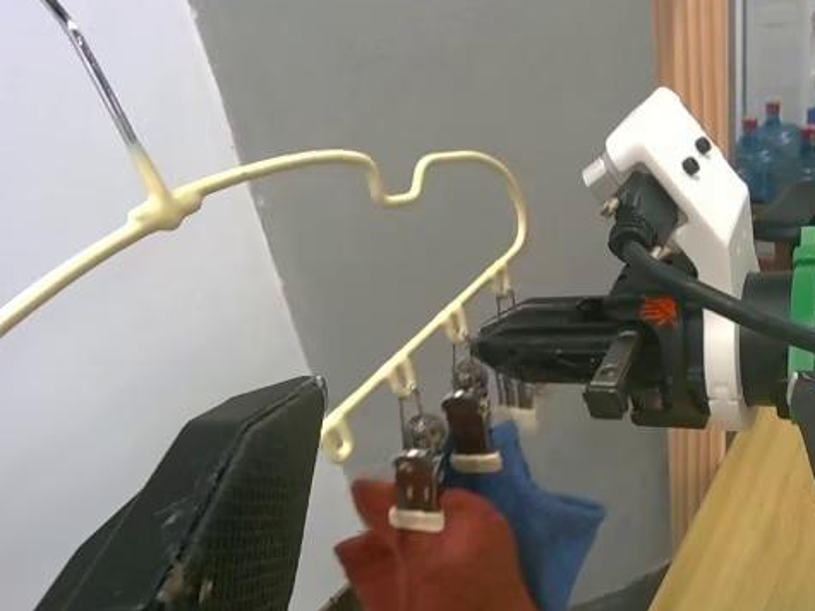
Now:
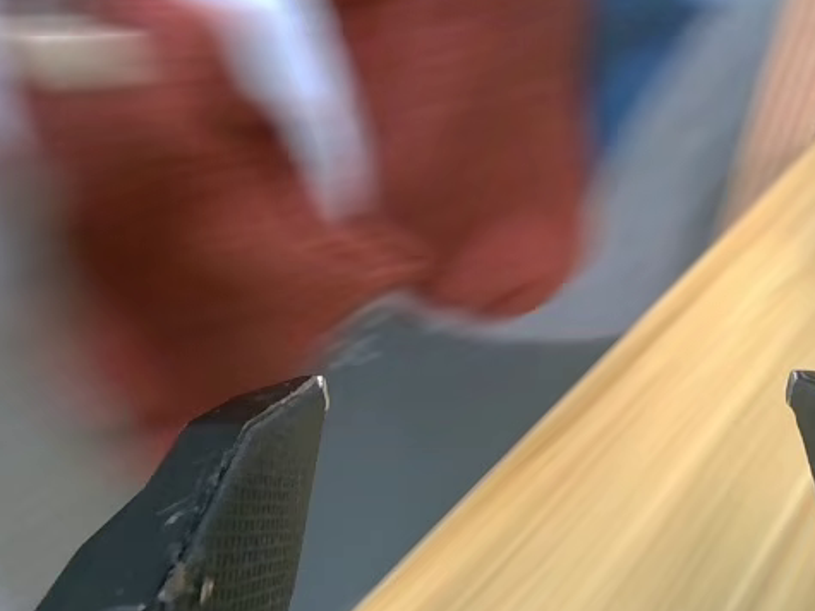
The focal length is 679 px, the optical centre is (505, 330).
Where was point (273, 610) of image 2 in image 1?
on the gripper
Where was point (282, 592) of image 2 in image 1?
on the gripper
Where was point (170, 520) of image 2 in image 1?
on the gripper
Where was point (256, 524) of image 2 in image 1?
on the gripper
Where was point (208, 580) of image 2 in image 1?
on the gripper
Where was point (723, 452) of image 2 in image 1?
out of view
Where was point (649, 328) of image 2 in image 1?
out of view
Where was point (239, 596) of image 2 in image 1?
on the gripper
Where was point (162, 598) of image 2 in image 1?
on the gripper
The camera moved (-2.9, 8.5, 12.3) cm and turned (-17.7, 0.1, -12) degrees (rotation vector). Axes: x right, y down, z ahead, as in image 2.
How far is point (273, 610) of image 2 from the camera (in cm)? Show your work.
Same point in image 1: it moves with the camera, so can't triangulate
Depth by eye ≈ 7.8 cm
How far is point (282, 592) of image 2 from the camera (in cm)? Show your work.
Same point in image 1: it moves with the camera, so can't triangulate
Depth by eye ≈ 8.2 cm
